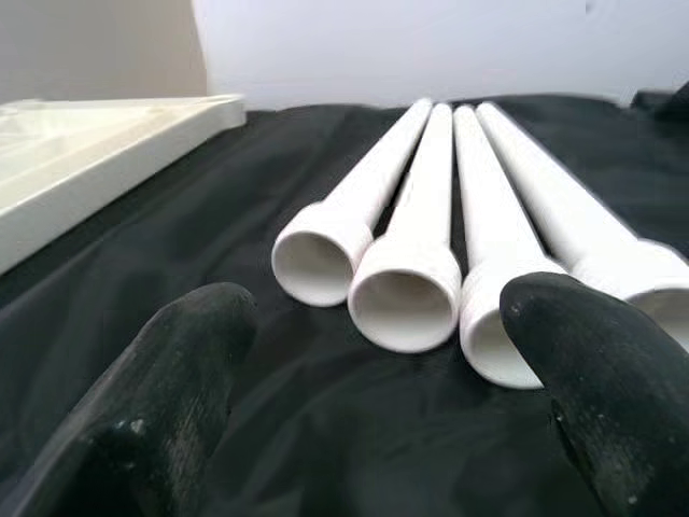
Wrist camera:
Could you estimate how far the point at (174, 327) is from the camera?

Approx. 72 millimetres

Which object lies further away from the lens, the point at (570, 409) or the point at (460, 323)?

The point at (460, 323)

Guess how far the point at (494, 419) is from the lens.

Approx. 152 millimetres

the camera and the point at (303, 443) more than 200 millimetres apart?

No

